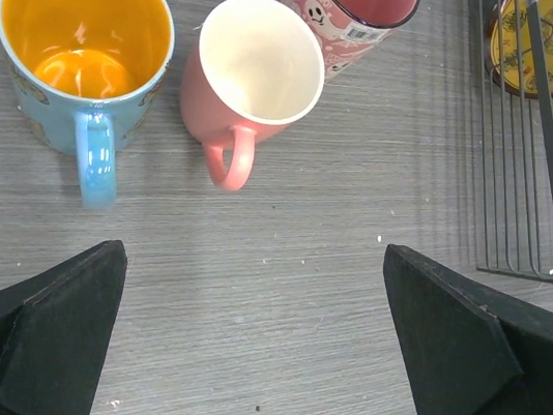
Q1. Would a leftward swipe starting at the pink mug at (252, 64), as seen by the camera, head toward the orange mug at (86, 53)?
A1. Yes

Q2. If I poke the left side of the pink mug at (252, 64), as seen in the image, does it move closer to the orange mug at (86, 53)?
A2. No

